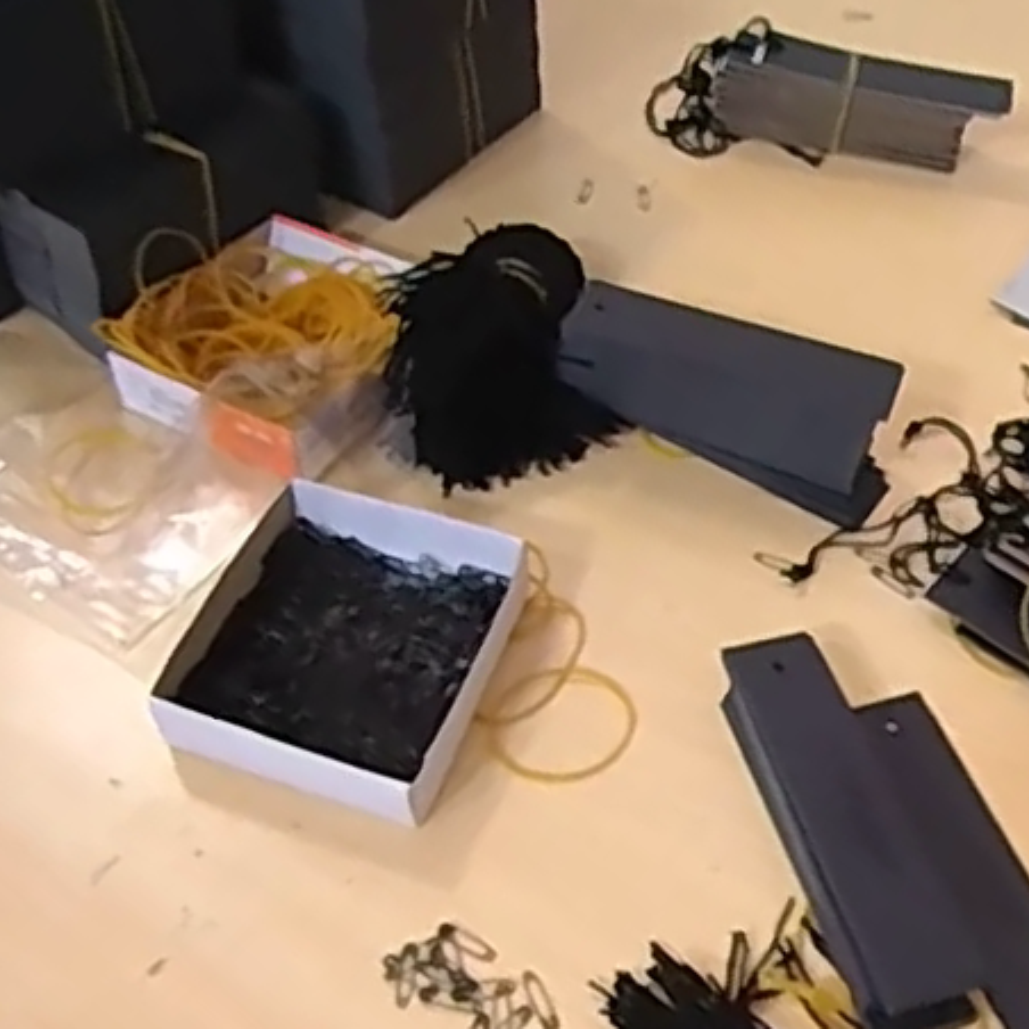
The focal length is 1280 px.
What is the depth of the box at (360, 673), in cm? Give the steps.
Opposite edges: (209, 594), (487, 688)
Physical size ≈ 10.3 cm
Size in pixels = √((487 − 209)² + (688 − 594)²) = 293 px
Distance = focal length × physical size / size in pixels = 1280 × 10.3 / 293 = 45.0 cm
